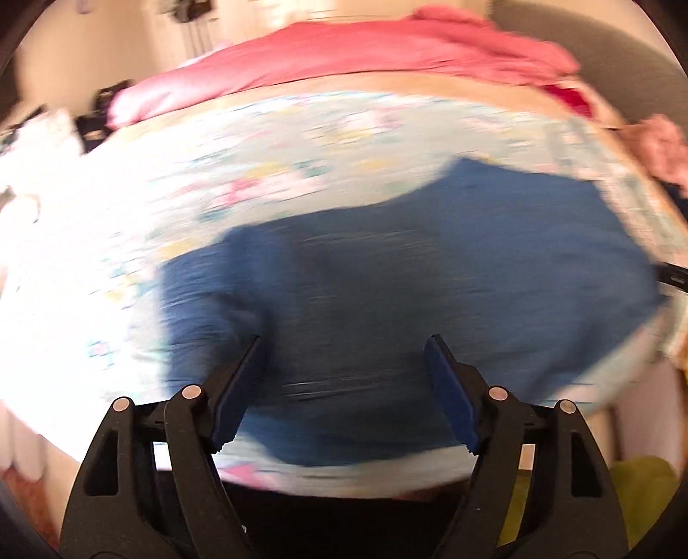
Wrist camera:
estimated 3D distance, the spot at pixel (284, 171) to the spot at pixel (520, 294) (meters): 0.26
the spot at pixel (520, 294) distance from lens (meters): 0.15
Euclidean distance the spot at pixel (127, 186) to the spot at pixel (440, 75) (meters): 0.82
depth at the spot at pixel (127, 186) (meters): 0.30
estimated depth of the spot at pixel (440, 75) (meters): 0.58
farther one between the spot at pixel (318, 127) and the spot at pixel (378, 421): spot at pixel (318, 127)
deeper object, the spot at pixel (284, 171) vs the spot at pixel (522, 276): spot at pixel (284, 171)
